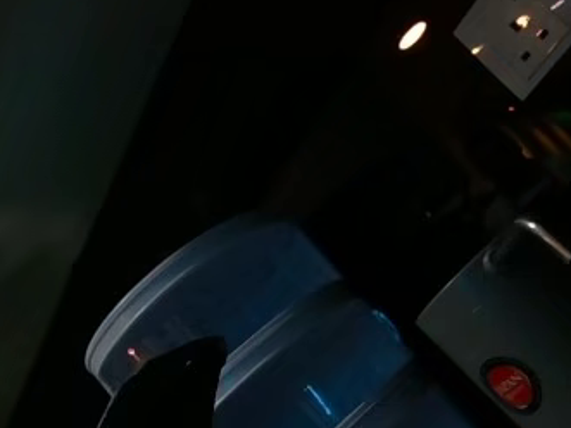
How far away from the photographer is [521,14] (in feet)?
1.807

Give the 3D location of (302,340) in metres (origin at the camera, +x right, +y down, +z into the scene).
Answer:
(0.016, 0.111, 0.626)

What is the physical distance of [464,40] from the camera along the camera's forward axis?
1.944 ft

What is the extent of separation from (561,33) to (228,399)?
15.80 inches

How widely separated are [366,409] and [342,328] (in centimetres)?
8.9

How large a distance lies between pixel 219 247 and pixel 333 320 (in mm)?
125

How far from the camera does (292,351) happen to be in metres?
0.618

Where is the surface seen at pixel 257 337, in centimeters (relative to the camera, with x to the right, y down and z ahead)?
(-2.3, 10.5, 61.1)

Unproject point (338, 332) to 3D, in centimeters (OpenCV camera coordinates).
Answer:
(5.1, 10.8, 65.3)

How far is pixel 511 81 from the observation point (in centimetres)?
57.1

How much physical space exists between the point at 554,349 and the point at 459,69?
0.267m

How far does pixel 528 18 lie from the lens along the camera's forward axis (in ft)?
1.797

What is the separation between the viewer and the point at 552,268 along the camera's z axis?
0.486 meters

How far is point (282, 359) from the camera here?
2.004ft

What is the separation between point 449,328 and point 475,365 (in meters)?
0.033

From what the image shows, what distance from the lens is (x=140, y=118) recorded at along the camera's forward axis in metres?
0.844

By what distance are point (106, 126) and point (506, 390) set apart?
1.700 feet

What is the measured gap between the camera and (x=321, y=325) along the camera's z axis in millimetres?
641
